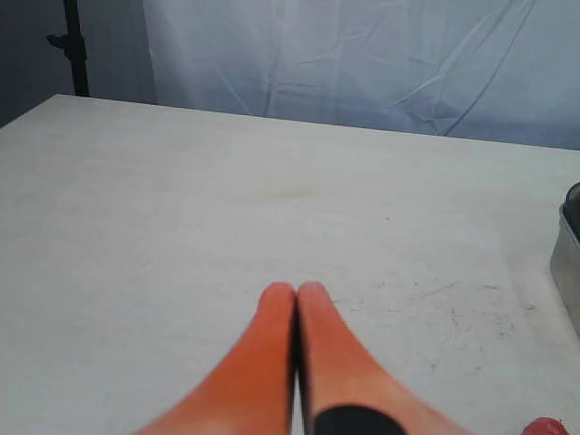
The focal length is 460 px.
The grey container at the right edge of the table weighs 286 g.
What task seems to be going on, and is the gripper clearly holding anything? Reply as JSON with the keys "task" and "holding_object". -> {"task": "unclear; the gripper is over a mostly empty table", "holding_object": false}
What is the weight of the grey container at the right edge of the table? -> The grey container weighs 286 g.
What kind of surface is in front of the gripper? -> It is a pale, flat tabletop with some scuffs and marks on it.
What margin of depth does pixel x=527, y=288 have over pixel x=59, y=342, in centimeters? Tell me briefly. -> 8.0 centimeters.
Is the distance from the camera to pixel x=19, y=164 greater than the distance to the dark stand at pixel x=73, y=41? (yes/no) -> no
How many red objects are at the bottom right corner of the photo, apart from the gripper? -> There is one red object in the bottom right corner.
